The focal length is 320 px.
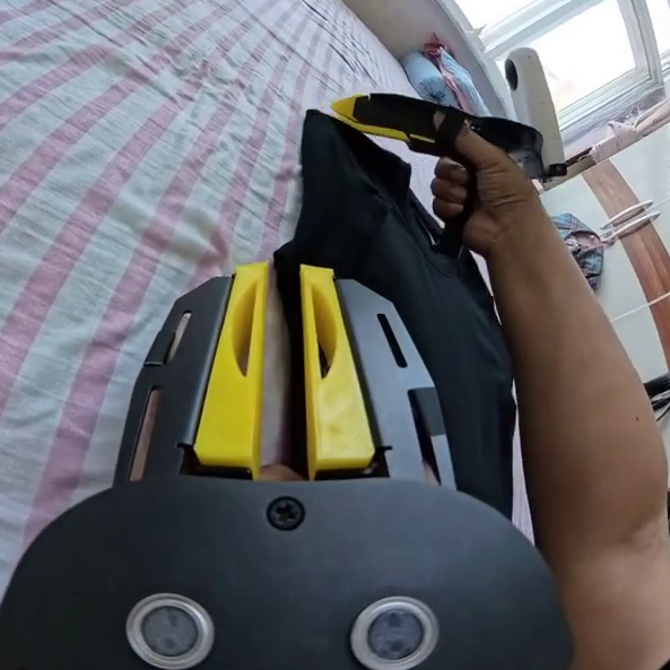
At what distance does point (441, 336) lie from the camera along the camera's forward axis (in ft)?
1.542

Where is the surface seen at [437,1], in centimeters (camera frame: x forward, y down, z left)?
(123.6, -200.5, -80.0)

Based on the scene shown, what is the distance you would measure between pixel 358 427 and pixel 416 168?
2.417 feet

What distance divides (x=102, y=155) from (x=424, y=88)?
1804mm

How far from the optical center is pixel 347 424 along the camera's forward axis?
0.245 ft

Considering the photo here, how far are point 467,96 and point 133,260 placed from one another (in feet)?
6.217

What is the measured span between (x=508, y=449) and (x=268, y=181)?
25.96 inches

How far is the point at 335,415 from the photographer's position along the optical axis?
0.076 metres

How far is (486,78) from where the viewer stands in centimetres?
174.4

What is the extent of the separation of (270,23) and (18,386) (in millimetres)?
659

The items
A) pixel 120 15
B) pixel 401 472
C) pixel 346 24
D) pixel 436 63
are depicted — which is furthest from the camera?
pixel 436 63

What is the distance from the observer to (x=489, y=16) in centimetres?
144.1

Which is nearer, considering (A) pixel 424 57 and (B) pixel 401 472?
(B) pixel 401 472

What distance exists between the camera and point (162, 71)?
0.193m

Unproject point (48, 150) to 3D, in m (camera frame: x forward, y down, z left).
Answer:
(0.112, -0.101, 0.167)

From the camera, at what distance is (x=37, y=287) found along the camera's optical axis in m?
0.109

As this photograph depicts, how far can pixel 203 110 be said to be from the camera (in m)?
0.228

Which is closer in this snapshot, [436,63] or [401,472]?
[401,472]

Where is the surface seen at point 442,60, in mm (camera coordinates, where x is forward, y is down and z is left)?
(1394, -1567, -740)

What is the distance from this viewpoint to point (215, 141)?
0.751 ft

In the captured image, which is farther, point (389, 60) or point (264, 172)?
point (389, 60)

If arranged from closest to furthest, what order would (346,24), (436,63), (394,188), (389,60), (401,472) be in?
(401,472), (394,188), (346,24), (389,60), (436,63)
